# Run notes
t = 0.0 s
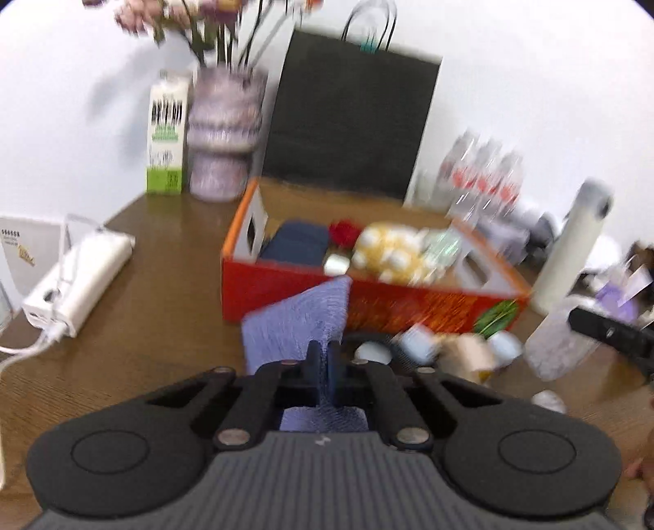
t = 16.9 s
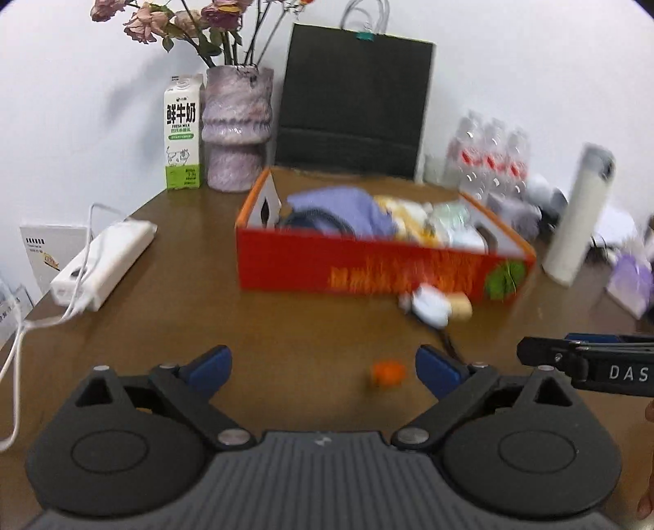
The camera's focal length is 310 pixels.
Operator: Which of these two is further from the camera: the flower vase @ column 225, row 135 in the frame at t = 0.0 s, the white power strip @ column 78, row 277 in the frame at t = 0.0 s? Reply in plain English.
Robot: As for the flower vase @ column 225, row 135 in the frame at t = 0.0 s and the white power strip @ column 78, row 277 in the frame at t = 0.0 s, the farther away is the flower vase.
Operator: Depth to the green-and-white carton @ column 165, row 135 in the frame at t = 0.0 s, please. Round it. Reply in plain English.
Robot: The image puts the green-and-white carton @ column 165, row 135 in the frame at t = 0.0 s at a depth of 44 centimetres.
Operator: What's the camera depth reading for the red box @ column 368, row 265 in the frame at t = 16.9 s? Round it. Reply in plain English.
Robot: The camera is separated from the red box @ column 368, row 265 in the frame at t = 16.9 s by 28 centimetres.
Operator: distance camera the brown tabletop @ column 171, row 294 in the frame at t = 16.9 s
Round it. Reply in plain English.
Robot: Relative to the camera, the brown tabletop @ column 171, row 294 in the frame at t = 16.9 s sits at a depth of 28 centimetres.
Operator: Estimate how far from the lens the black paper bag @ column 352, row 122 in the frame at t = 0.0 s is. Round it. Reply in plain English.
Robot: The image puts the black paper bag @ column 352, row 122 in the frame at t = 0.0 s at a depth of 45 centimetres.
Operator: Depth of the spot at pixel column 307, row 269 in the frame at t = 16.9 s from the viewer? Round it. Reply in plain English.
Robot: From the lens, the spot at pixel column 307, row 269 in the frame at t = 16.9 s is about 28 centimetres away.
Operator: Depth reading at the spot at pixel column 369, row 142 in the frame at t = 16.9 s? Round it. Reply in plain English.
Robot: The spot at pixel column 369, row 142 in the frame at t = 16.9 s is at a depth of 49 centimetres.
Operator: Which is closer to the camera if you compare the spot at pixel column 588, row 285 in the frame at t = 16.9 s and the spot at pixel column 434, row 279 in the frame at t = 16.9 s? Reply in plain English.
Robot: Of the spot at pixel column 588, row 285 in the frame at t = 16.9 s and the spot at pixel column 434, row 279 in the frame at t = 16.9 s, the camera is closer to the spot at pixel column 434, row 279 in the frame at t = 16.9 s.
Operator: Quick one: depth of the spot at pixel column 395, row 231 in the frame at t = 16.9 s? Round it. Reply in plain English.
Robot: The spot at pixel column 395, row 231 in the frame at t = 16.9 s appears at a camera distance of 35 centimetres.
